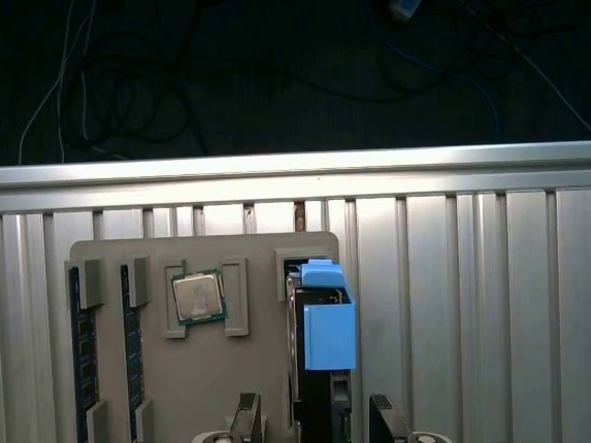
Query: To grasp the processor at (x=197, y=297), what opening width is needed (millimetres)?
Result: 37 mm
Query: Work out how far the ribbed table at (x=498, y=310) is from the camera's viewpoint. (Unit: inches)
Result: 12.7 in
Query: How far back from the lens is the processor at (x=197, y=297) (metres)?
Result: 0.301 m
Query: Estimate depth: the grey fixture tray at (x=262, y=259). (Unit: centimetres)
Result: 31.3 cm
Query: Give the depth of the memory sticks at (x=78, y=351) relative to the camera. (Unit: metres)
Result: 0.290 m
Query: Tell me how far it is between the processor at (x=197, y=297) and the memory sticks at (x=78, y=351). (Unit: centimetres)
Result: 9.2 cm
